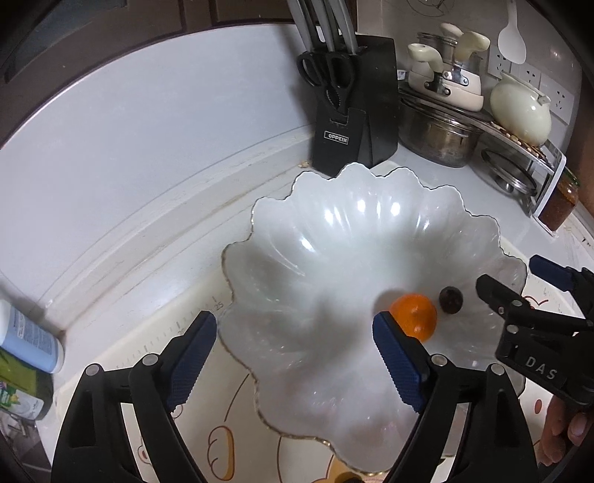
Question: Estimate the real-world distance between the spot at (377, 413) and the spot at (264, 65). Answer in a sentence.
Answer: The distance separating the spot at (377, 413) and the spot at (264, 65) is roughly 40.4 cm.

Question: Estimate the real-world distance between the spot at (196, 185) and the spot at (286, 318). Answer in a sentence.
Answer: The distance separating the spot at (196, 185) and the spot at (286, 318) is roughly 20.9 cm.

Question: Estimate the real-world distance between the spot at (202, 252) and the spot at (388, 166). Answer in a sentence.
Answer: The distance separating the spot at (202, 252) and the spot at (388, 166) is roughly 32.6 cm.

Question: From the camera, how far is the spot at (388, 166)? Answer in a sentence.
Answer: The depth of the spot at (388, 166) is 35.3 cm.

